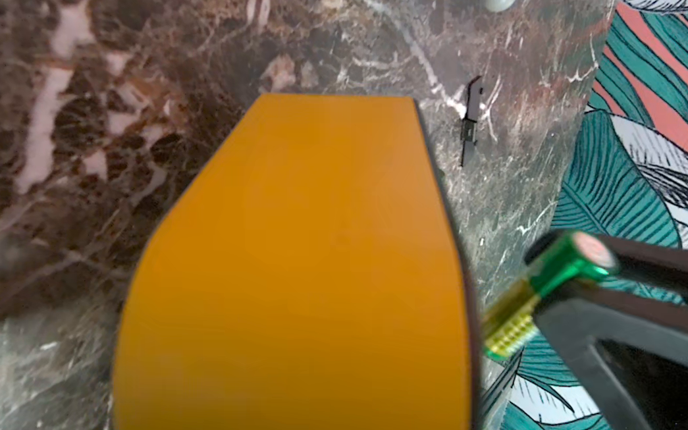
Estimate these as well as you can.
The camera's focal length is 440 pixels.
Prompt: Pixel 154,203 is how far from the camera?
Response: 11 centimetres

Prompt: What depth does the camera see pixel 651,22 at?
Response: 65 centimetres

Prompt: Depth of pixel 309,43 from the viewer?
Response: 14 centimetres

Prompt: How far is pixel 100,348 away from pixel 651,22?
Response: 78 centimetres

